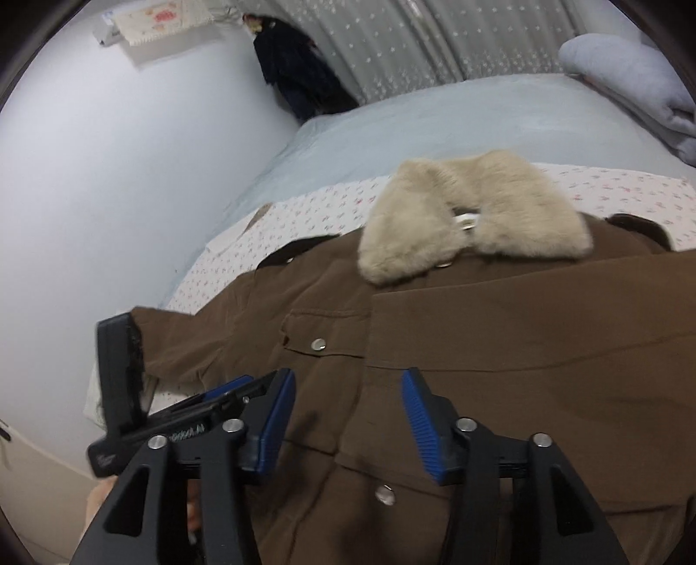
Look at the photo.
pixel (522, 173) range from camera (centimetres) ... 21
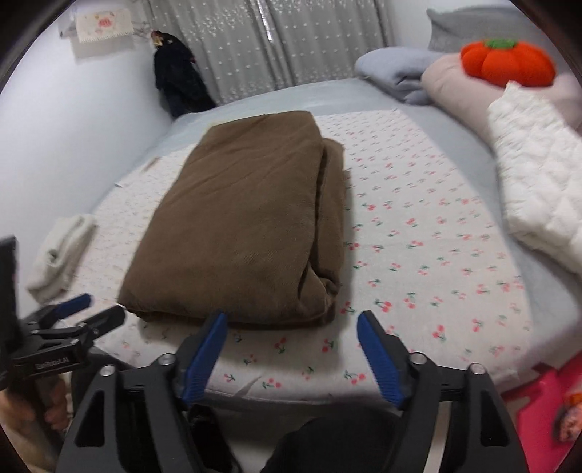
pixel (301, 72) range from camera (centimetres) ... 173
